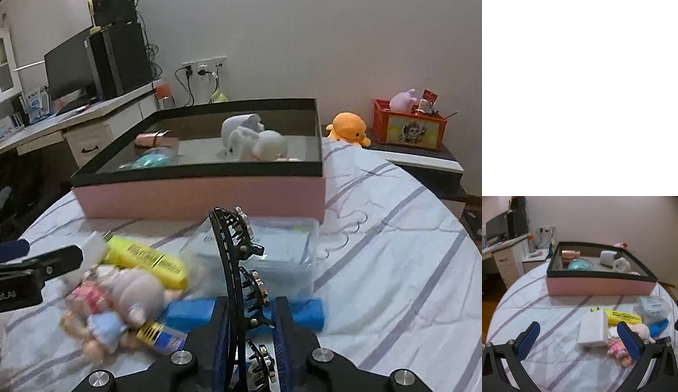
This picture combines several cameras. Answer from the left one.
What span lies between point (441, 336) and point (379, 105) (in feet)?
4.25

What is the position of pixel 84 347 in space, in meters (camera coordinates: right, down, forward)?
(-0.102, 0.092, 0.134)

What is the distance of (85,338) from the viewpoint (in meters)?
0.14

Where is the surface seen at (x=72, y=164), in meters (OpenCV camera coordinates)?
(-1.443, -0.320, 2.035)

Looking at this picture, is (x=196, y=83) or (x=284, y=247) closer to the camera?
(x=284, y=247)

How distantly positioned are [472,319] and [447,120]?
141.9 cm

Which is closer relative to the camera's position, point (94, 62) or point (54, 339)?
point (54, 339)

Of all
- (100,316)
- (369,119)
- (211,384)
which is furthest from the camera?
(369,119)

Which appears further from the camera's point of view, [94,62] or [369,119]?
[369,119]

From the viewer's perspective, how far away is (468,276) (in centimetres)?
15.3

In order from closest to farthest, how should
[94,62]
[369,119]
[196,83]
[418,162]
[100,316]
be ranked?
[100,316], [418,162], [94,62], [369,119], [196,83]

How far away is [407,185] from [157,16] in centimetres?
149.7

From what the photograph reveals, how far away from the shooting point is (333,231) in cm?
22.0

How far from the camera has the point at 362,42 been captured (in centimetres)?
104.9

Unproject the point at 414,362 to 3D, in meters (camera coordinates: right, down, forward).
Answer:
(0.102, 0.093, 0.113)

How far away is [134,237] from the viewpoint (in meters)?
0.26

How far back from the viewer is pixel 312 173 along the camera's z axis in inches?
8.41

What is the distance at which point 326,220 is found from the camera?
0.24m

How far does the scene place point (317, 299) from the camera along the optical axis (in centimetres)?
15.7

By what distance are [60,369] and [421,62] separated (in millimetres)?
1538

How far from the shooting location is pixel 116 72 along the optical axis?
1.10 metres

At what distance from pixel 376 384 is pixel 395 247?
0.16 meters

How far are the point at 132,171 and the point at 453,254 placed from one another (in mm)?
301
